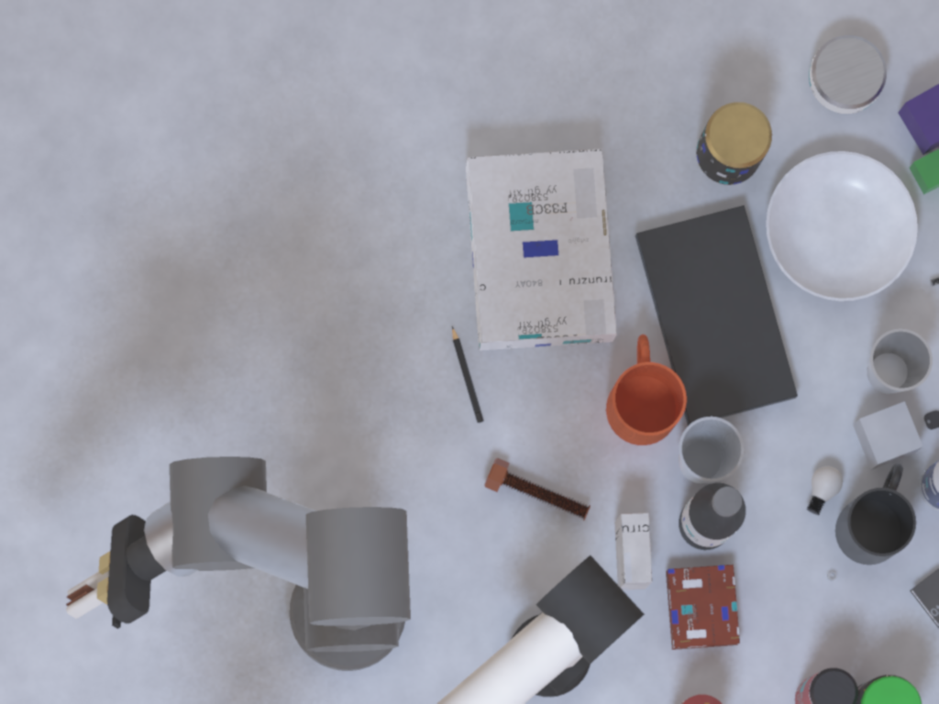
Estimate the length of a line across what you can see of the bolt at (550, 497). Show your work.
Physical size ≈ 11.8 cm
Endpoints: (489, 471), (587, 513)
Apparent size = √((587 − 489)² + (513 − 471)²) = 107 px
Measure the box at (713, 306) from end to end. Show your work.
Physical size ≈ 22.4 cm
Endpoints: (689, 219), (743, 411)
Apparent size = √((743 − 689)² + (411 − 219)²) = 199 px
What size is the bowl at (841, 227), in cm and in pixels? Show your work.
Physical size ≈ 16.8 cm
Endpoints: (841, 151), (841, 300)
Apparent size = 300 − 151 = 149 px
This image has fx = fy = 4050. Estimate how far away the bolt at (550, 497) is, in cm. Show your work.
Depth = focal length × physical size / apparent size = 4050 × 11.8 / 107 = 446.6 cm
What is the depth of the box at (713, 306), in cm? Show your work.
Depth = focal length × physical size / apparent size = 4050 × 22.4 / 199 = 455.9 cm
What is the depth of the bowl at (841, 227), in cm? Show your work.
Depth = focal length × physical size / apparent size = 4050 × 16.8 / 149 = 456.6 cm
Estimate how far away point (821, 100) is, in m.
4.565
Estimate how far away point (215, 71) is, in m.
4.555
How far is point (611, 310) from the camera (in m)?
4.476
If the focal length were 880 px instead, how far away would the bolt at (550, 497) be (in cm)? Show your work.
Depth = focal length × physical size / apparent size = 880 × 11.8 / 107 = 97.0 cm
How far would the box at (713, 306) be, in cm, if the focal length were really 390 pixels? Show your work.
Depth = focal length × physical size / apparent size = 390 × 22.4 / 199 = 43.9 cm
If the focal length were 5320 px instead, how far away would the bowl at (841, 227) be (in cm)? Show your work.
Depth = focal length × physical size / apparent size = 5320 × 16.8 / 149 = 599.8 cm
